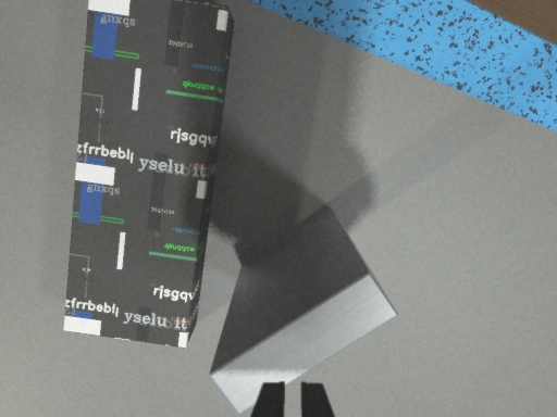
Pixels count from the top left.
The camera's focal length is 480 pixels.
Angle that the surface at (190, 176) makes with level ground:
0°
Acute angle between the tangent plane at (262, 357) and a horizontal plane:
0°
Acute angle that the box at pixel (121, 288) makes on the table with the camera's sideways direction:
82°
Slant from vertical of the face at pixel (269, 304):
0°
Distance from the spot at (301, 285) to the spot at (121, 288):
15 cm
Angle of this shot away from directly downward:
10°
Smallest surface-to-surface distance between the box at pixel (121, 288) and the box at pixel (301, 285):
3 cm
